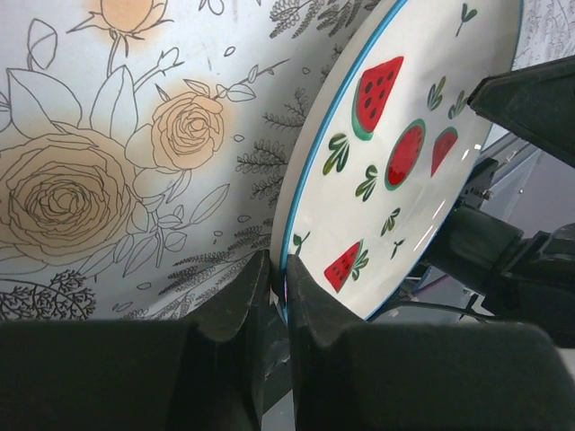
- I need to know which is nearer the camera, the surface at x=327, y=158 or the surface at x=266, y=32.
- The surface at x=266, y=32, by the look of it.
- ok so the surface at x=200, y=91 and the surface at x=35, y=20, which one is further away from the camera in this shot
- Probably the surface at x=200, y=91.
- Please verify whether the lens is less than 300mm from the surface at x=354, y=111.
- yes
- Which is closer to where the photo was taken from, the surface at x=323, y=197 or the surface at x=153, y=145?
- Should be the surface at x=153, y=145.
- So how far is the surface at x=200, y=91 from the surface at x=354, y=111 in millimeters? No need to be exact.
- About 64mm, straight-line.
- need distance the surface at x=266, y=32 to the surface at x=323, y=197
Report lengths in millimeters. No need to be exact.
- Just about 70mm.
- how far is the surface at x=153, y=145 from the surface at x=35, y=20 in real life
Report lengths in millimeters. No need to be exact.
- Looks like 41mm.
